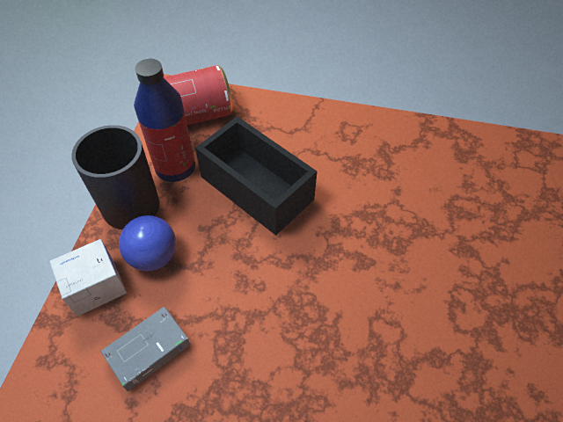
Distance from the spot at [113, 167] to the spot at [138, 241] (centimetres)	13.7
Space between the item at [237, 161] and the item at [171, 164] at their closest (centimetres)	1.5
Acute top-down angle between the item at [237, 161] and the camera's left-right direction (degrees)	42
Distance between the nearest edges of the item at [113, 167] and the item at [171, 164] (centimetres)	1.8
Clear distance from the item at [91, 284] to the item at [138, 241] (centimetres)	1.3
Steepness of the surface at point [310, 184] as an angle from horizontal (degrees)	89
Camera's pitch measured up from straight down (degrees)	34
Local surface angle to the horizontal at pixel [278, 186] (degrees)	0
